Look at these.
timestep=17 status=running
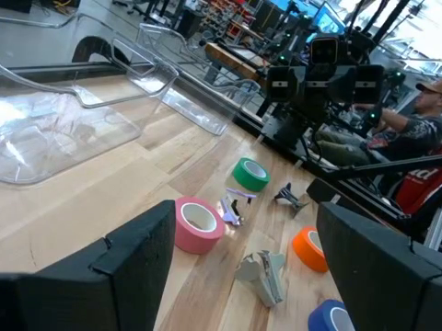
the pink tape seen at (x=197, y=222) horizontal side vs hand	Left.
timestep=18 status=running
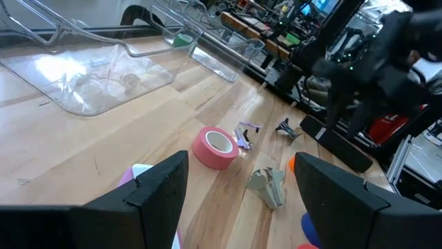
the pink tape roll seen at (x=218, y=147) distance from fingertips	21.5 cm.
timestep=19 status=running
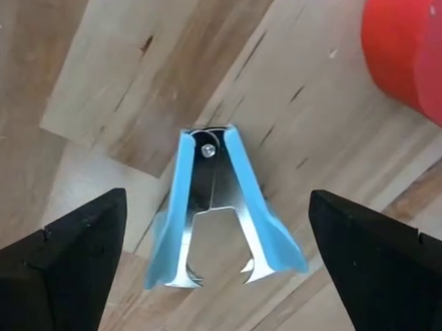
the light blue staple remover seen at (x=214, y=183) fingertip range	0.9 cm.
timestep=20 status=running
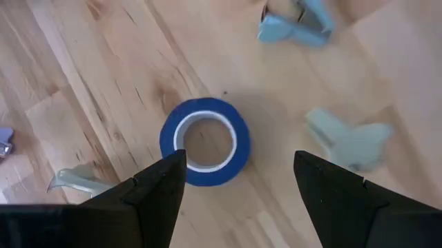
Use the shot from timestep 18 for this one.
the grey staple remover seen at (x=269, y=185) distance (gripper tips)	21.2 cm.
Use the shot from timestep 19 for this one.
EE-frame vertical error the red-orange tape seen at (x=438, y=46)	Up by 5.3 cm.
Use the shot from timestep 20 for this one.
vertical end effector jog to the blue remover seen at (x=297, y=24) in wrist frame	Up by 6.9 cm.
